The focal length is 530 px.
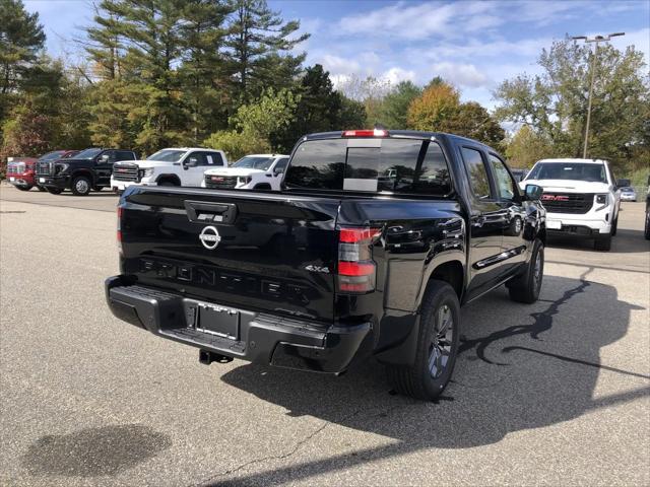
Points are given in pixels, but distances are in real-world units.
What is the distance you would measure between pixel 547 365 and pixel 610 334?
55.1 inches

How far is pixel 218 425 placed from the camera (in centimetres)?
320

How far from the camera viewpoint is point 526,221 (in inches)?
224

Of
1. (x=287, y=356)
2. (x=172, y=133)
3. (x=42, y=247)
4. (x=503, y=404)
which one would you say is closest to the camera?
(x=287, y=356)

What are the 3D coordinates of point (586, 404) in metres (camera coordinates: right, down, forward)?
(1.81, 1.11, 3.64)

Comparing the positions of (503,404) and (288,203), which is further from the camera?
(503,404)

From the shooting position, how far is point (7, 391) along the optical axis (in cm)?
357

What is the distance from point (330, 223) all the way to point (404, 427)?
141 centimetres

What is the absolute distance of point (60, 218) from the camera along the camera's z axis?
13.4m

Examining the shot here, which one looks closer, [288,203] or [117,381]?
[288,203]

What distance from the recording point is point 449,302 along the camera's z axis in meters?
3.64

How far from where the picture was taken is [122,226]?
365 centimetres

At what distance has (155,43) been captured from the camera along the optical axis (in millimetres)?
37938

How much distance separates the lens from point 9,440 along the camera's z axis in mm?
2943

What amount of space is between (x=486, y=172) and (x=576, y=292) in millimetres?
3231

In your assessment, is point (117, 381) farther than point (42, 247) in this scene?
No

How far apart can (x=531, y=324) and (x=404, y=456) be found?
10.4 ft

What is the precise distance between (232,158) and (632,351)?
31.9 metres

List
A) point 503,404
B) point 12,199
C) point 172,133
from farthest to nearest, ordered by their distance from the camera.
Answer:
1. point 172,133
2. point 12,199
3. point 503,404

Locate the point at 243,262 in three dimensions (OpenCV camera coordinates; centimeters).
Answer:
(-47, 11, 304)

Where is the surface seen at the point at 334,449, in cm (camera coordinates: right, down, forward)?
(5, 116, 296)

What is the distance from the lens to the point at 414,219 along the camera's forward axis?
10.7 feet

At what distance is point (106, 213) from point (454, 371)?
13.2 meters
